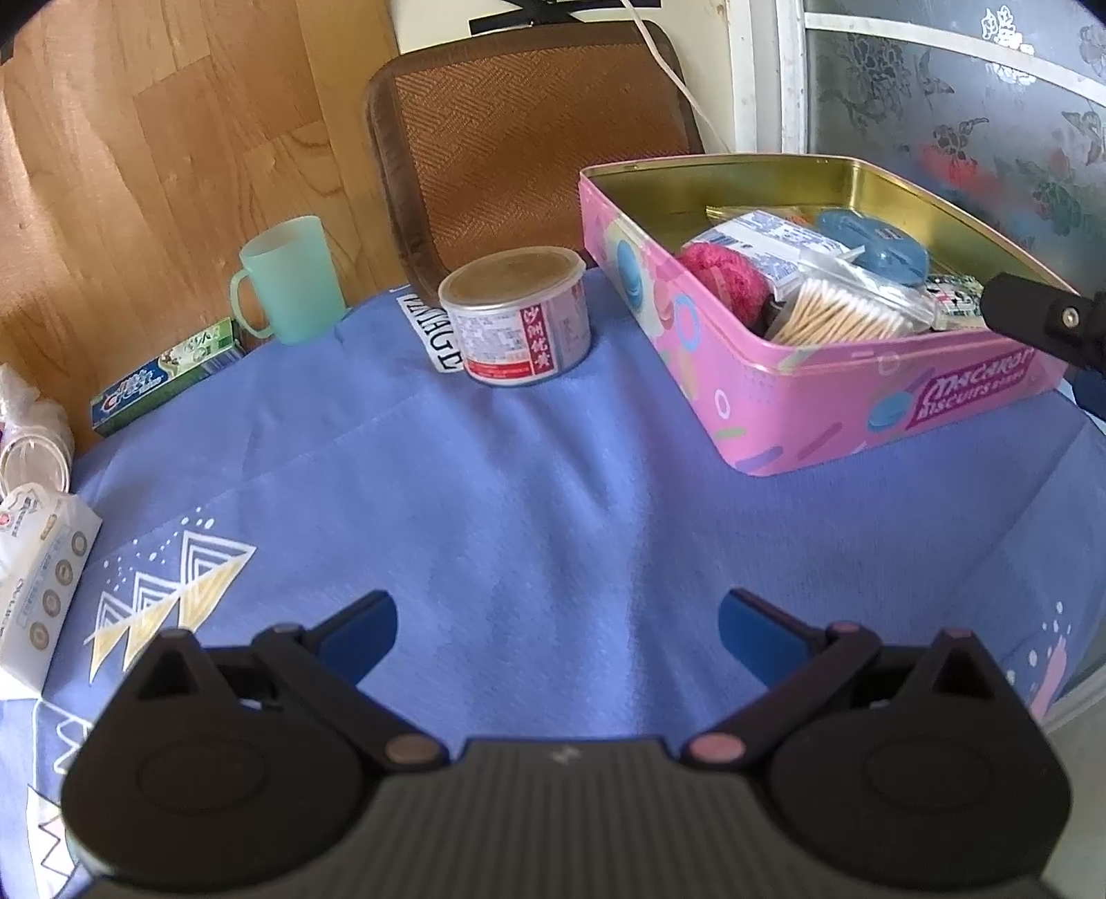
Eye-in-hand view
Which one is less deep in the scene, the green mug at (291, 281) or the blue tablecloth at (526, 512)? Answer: The blue tablecloth
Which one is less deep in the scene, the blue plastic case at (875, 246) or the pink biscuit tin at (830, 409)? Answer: The pink biscuit tin
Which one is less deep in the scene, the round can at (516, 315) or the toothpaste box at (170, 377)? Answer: The round can
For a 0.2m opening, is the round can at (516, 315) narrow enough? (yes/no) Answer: Yes
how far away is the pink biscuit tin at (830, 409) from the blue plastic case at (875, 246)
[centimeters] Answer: 18.5cm
